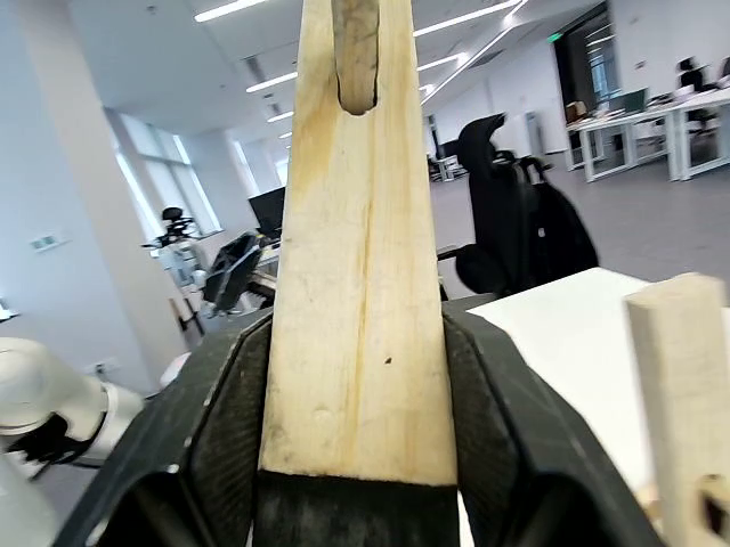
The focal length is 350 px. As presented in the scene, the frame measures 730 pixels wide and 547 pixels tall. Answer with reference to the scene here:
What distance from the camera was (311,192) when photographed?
0.309 ft

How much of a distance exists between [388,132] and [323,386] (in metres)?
0.072

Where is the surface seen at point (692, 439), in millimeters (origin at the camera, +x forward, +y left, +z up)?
(165, -160, -69)

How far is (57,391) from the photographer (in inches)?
10.11

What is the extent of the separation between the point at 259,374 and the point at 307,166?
58mm

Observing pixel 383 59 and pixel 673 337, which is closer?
pixel 383 59

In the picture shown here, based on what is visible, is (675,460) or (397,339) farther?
(675,460)

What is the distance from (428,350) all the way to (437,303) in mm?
12

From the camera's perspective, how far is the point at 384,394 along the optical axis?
0.074m

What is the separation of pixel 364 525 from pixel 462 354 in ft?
0.128

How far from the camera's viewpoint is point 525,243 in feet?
3.075

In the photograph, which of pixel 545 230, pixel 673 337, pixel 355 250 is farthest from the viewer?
pixel 545 230

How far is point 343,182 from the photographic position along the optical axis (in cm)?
9.5

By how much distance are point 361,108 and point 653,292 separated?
0.163 m

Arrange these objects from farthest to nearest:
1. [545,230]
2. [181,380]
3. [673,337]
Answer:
[545,230], [673,337], [181,380]

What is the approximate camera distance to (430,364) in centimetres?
7.7

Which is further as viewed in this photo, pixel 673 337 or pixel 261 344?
pixel 673 337

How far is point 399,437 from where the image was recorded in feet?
0.234

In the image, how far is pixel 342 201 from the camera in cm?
9.3

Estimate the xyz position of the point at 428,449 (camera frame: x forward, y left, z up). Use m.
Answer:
(0.071, -0.014, -0.031)

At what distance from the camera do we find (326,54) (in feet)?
0.357

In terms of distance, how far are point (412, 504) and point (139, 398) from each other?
348 mm

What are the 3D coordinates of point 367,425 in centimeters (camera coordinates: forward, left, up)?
(7.2, -0.1, -2.7)
